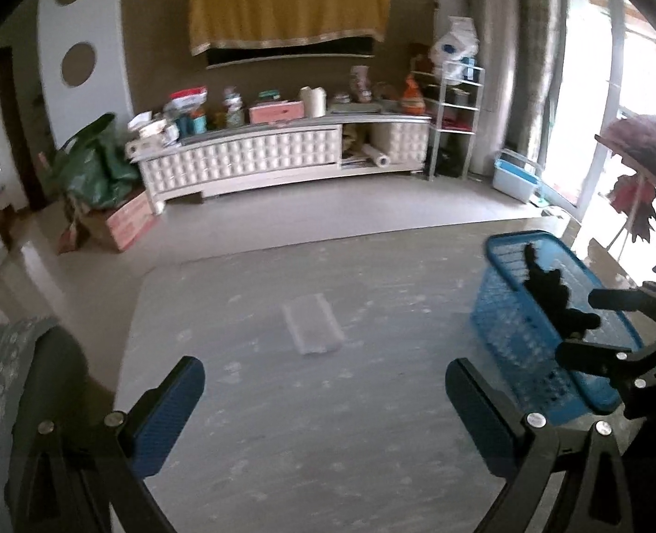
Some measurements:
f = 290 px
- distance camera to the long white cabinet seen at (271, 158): 1.42 m.
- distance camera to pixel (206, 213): 1.38 m.
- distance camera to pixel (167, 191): 1.35 m.
